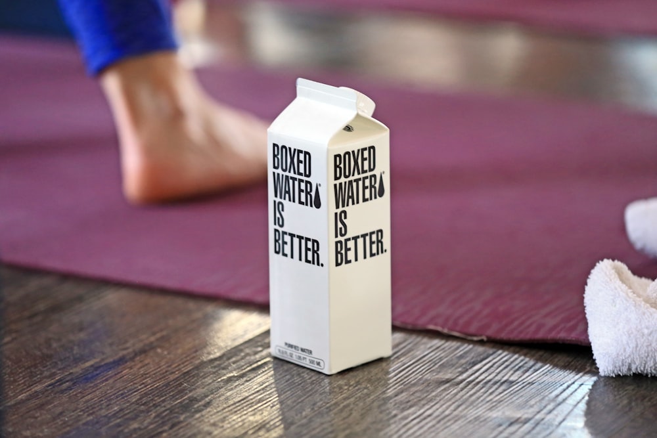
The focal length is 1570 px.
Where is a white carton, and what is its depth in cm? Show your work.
Pixel: (330, 231)
Edge pixels: (328, 87), (330, 373)
Span in pixels = √((330 - 328)² + (373 - 87)²) = 286 px
Physical span ≈ 19.8 cm
Distance from the camera = focal length · physical span / span in pixels = 1570 · 19.8 / 286 = 108.7 cm
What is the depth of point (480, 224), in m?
1.39
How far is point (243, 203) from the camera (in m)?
1.48
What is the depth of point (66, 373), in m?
1.11
